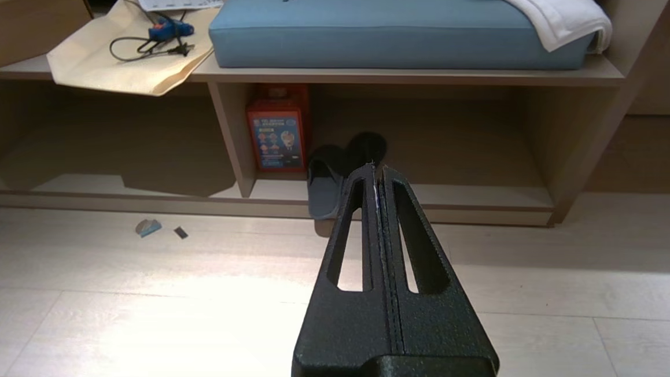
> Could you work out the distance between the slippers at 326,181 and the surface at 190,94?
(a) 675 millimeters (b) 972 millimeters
(a)
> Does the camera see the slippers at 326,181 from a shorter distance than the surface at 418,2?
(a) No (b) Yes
(a)
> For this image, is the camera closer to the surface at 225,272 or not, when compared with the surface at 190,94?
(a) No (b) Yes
(b)
